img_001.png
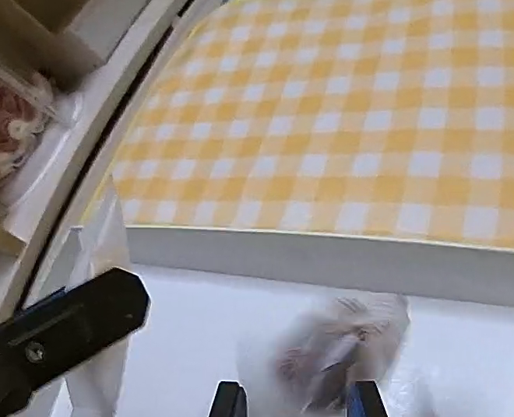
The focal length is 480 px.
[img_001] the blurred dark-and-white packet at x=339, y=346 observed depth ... 23 cm
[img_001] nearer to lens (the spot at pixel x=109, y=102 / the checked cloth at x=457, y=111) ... the checked cloth at x=457, y=111
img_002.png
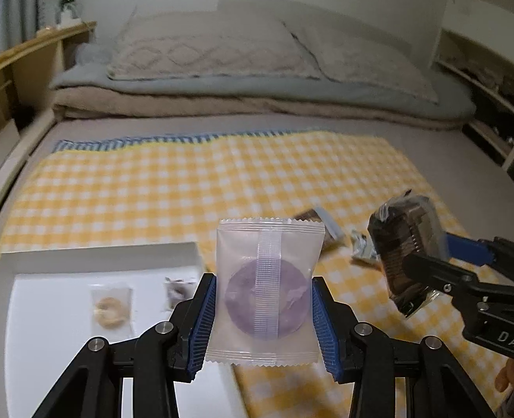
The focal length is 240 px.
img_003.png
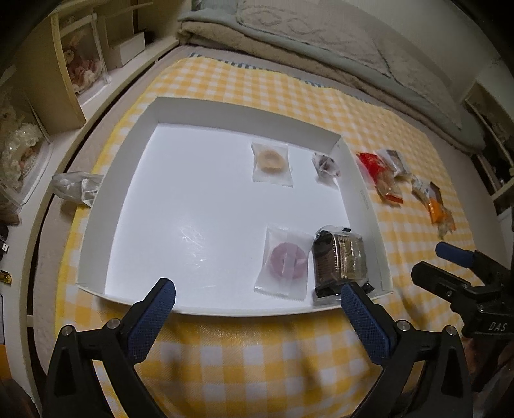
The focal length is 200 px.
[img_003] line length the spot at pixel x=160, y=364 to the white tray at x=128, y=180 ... 20 cm
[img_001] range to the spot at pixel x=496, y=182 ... 24 cm
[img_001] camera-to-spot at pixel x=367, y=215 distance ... 27 cm
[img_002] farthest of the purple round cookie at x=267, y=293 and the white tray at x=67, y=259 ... the white tray
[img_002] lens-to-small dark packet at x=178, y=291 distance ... 26 cm
